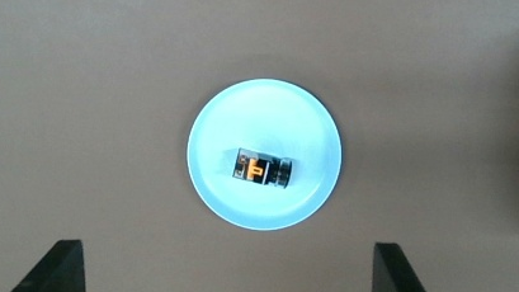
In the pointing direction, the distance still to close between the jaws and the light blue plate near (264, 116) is 440 millimetres.
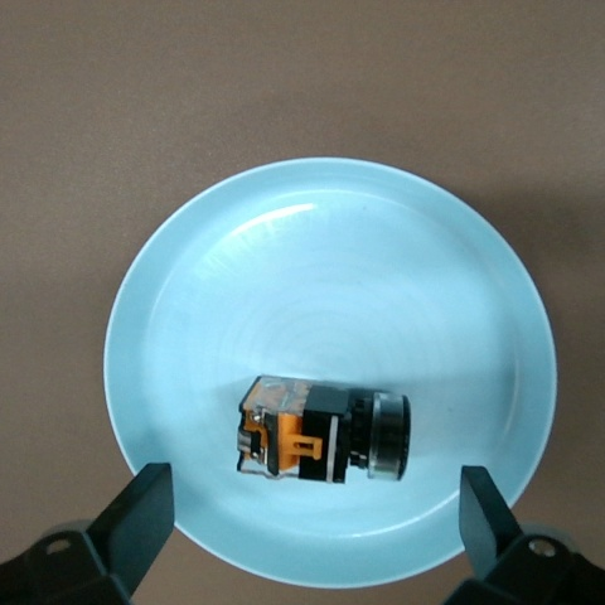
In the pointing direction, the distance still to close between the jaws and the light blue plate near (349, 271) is 48 millimetres.
